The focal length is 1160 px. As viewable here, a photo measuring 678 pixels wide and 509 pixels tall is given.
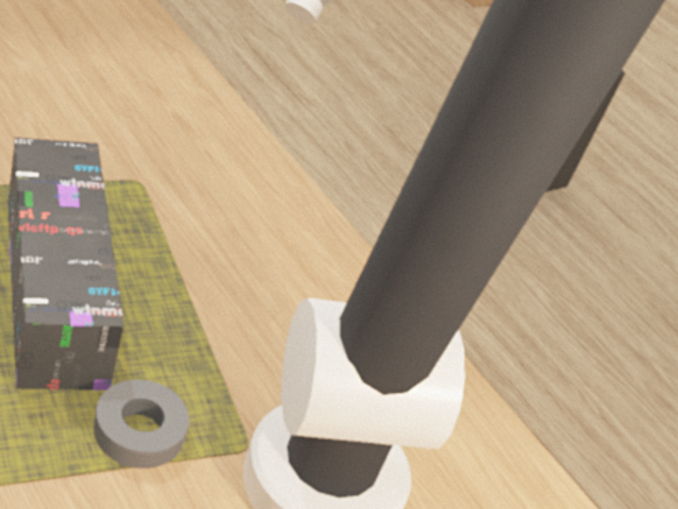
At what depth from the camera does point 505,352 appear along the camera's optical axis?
2477 millimetres

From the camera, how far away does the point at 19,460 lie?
798 mm

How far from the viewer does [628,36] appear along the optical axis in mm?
527

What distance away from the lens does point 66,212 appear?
2.944 ft

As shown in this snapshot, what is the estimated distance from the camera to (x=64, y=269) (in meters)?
0.849

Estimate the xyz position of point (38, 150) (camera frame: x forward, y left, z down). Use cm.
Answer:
(94.4, 24.7, -8.6)

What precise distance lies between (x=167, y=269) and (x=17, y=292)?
0.154m

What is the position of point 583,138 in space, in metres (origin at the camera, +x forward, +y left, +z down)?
(2.894, -0.592, -0.282)

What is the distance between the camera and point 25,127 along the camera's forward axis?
1.081 metres

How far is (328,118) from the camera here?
296.8 cm

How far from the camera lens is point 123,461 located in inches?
32.20

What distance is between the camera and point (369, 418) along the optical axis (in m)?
0.742

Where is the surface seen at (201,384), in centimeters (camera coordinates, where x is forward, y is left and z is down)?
(89.9, 10.7, 10.1)
